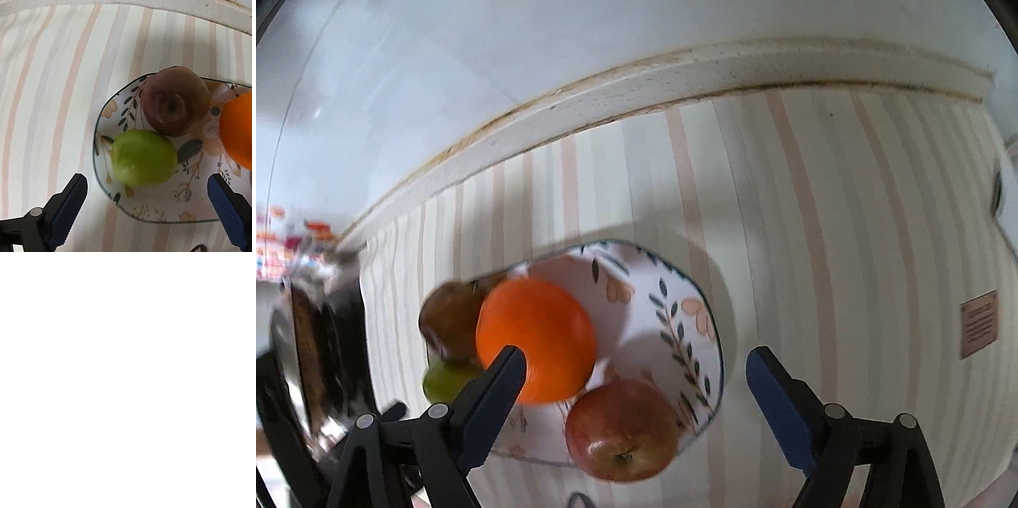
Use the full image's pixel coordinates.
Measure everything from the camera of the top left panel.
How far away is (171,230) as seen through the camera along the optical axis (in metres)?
0.183

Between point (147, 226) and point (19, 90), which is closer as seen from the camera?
point (147, 226)

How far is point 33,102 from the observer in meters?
0.213

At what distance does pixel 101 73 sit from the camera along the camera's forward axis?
0.213 metres

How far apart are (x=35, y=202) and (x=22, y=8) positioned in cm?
32.2

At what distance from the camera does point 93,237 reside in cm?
18.7

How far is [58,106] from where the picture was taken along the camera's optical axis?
0.690 ft

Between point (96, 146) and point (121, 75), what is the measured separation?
93 mm

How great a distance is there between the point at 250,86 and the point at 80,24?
0.859 ft

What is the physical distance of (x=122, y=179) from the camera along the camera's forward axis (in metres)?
0.140

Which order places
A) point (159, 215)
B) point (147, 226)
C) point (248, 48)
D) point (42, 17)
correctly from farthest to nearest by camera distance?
point (42, 17)
point (248, 48)
point (147, 226)
point (159, 215)

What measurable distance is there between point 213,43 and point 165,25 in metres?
0.073

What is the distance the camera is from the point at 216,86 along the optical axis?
178mm

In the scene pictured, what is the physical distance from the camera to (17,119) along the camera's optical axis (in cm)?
21.2

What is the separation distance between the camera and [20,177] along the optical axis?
0.202m

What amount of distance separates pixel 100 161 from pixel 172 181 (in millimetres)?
82

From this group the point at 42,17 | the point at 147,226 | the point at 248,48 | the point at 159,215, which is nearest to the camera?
the point at 159,215

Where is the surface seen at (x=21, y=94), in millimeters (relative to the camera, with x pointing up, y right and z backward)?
(43, -148, -216)

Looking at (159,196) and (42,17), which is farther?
(42,17)

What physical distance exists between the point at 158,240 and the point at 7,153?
0.230 meters

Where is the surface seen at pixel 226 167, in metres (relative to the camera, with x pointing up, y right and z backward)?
(-0.051, 0.119, -0.183)

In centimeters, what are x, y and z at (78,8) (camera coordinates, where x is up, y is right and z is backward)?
(18.6, -8.1, -22.9)
